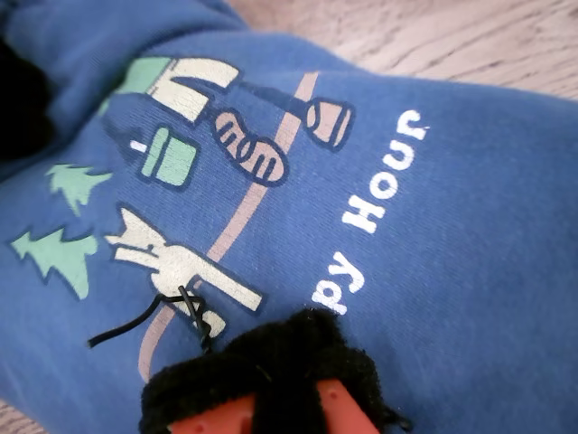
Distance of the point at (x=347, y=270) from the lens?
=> 0.108 m
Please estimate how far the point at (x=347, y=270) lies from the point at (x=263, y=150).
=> 0.057 m
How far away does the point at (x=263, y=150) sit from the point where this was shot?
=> 0.124 m
